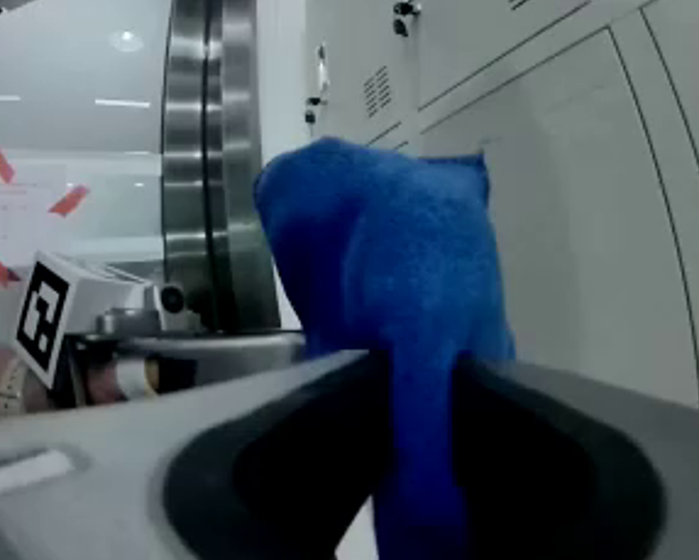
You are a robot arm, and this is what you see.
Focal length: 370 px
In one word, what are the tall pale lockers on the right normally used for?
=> Storage
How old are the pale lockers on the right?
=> Can't tell from the photo.
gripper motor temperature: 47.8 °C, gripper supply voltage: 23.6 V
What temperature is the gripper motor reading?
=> The gripper motor is reading 47.8 °C.
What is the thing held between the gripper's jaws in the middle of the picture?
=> A blue cloth
Can you estimate how far the blue cloth located at (384, 260) is from pixel (641, 431)? Answer in centimeters.
=> about 7.7 centimetres
